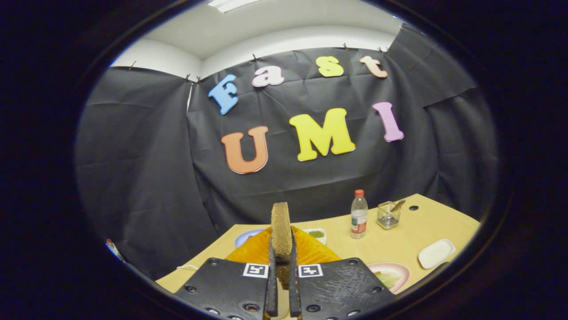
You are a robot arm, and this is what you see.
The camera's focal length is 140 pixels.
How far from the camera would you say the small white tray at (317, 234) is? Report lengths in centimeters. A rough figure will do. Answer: Somewhere near 53 centimeters.
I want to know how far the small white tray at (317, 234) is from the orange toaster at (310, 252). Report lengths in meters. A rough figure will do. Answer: About 0.54 meters apart.
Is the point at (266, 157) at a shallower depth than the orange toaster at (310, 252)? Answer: No.
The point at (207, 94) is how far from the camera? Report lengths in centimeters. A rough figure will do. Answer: That's 91 centimeters.
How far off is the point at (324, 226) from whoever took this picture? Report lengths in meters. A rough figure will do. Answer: The camera is 0.62 meters from the point at (324, 226).
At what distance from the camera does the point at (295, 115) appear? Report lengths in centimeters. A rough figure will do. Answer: I'd say 85 centimeters.
